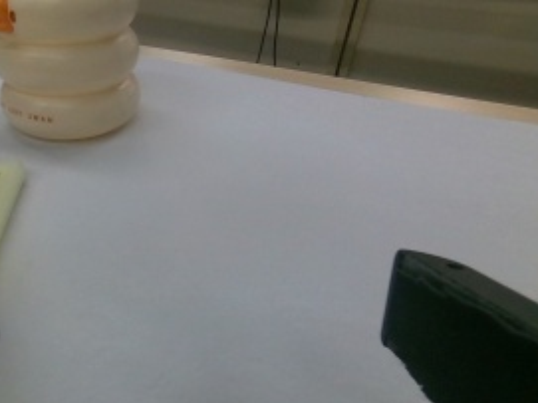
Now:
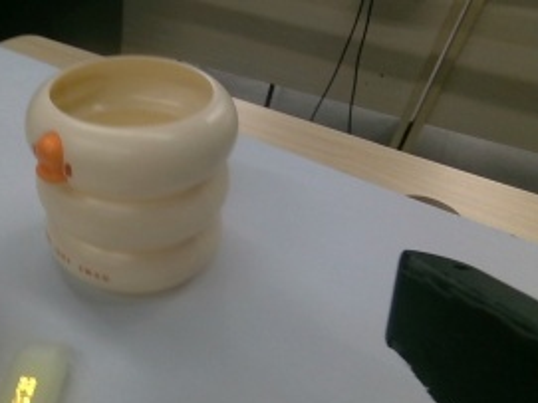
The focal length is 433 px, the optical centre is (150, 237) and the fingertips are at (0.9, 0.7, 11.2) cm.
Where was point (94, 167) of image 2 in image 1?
[32, 11]
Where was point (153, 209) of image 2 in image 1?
[81, 52]
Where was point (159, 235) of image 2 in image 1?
[87, 76]
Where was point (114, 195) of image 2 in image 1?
[49, 39]
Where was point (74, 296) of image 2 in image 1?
[26, 146]
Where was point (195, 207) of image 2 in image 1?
[113, 54]
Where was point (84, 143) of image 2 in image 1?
out of view
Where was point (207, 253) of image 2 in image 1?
[128, 108]
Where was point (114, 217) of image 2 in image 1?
[50, 60]
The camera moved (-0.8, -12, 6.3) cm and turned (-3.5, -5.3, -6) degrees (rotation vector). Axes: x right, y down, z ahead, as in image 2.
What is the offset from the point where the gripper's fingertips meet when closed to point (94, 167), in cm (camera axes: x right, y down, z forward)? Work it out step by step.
Match in image 1: (32, 11)
Lens distortion: small
Corrected for the turn = (32, 11) rotated by (3.5, 5.3, 6) degrees = (97, -29)
Parallax in y = -29 - 167 = -196 px
Pixels from centre = -29 - 237 = -266 px
Depth = (focal length · move down - pixels from centre · move ahead) / parallax = (433 · (-12) - (-266) · 6.3) / (-196) = (-5196 - (-1675.8)) / (-196) = -3520.2 / (-196) = 18.0 cm
Right of the camera = (x - centre x) · depth / focal length = (94 - 150) · 18.0 / 433 = -2.3 cm
Down from the camera = (y - centre y) · depth / focal length = (167 - 237) · 18.0 / 433 = -2.9 cm
Offset = (right, down, depth) - fingertips = (-2.3, -2.9, 18.0) - (0.9, 0.7, 11.2) = (-3.2, -3.6, 6.8) cm
Would closing now pinch that exact spot? no
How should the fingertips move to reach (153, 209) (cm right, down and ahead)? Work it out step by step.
Match in image 1: (81, 52)
Lens distortion: small
Corrected for the turn = (81, 52) rotated by (3.5, 5.3, 6) degrees = (142, 17)
Parallax in y = 17 - 209 = -192 px
Pixels from centre = 17 - 237 = -220 px
Depth = (focal length · move down - pixels from centre · move ahead) / parallax = (433 · (-12) - (-220) · 6.3) / (-192) = (-5196 - (-1386)) / (-192) = -3810 / (-192) = 19.8 cm
Right of the camera = (x - centre x) · depth / focal length = (153 - 150) · 19.8 / 433 = 0.1 cm
Down from the camera = (y - centre y) · depth / focal length = (209 - 237) · 19.8 / 433 = -1.3 cm
Offset = (right, down, depth) - fingertips = (0.1, -1.3, 19.8) - (0.9, 0.7, 11.2) = (-0.8, -2.0, 8.6) cm
Would closing now pinch that exact spot? no
